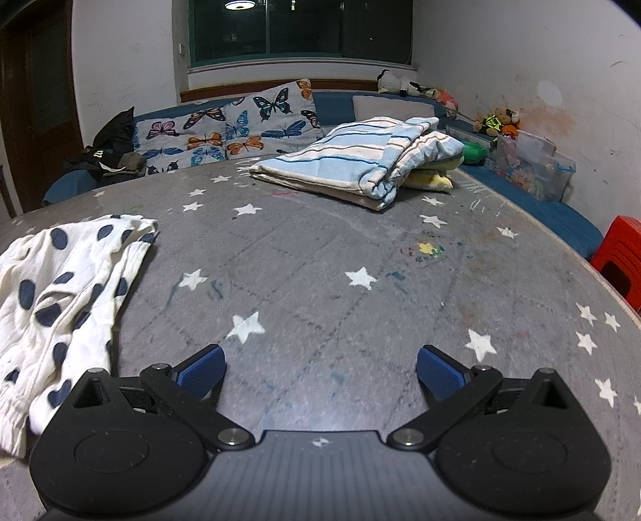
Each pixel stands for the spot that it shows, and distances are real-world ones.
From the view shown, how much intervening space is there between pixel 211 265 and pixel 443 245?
0.20 meters

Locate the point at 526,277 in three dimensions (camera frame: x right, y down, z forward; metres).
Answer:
(0.179, -0.001, 0.213)

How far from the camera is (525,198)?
1.15m

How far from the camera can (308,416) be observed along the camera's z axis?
13.1 cm

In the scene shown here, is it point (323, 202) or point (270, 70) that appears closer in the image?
point (323, 202)

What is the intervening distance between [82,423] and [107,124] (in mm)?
2079

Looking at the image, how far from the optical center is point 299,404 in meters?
0.14

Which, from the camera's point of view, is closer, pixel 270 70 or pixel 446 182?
pixel 446 182

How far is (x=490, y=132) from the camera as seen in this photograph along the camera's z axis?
1449mm

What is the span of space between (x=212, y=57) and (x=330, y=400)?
2725 mm

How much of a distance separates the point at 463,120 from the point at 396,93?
0.53 m

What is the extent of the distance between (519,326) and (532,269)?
0.285ft

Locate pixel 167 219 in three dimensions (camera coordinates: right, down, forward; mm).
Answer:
(-165, -63, 294)

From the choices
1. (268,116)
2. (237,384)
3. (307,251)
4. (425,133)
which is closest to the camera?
(237,384)

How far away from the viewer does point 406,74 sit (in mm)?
2207

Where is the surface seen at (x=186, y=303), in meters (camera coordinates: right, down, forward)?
(-0.090, 0.018, 0.192)

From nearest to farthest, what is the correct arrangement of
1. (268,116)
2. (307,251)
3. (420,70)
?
(307,251)
(268,116)
(420,70)

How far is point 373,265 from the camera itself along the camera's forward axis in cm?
22.5

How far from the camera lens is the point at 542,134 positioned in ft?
3.94

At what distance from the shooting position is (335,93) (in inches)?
64.57

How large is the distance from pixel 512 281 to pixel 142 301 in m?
0.29

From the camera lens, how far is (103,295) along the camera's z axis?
0.555ft

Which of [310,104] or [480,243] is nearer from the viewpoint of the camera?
[480,243]
